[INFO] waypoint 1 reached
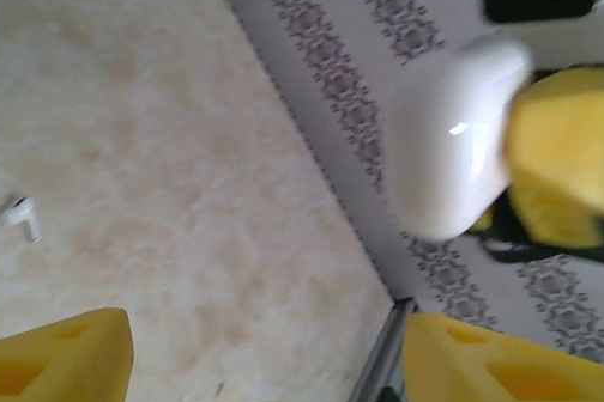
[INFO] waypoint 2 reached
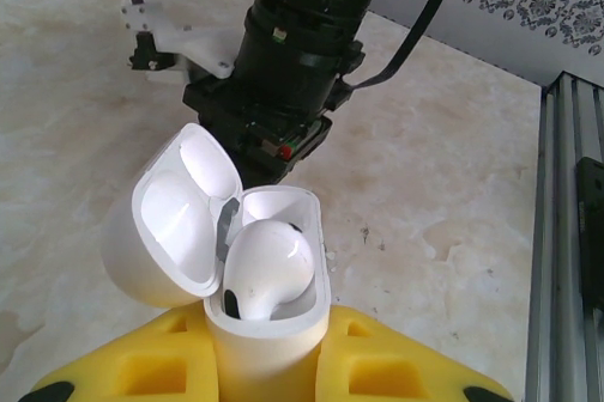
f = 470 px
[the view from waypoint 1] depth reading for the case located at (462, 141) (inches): 4.0
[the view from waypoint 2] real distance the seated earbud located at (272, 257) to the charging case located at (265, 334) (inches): 0.5
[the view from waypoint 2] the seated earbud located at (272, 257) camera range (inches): 3.0
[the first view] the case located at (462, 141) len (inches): 1.9
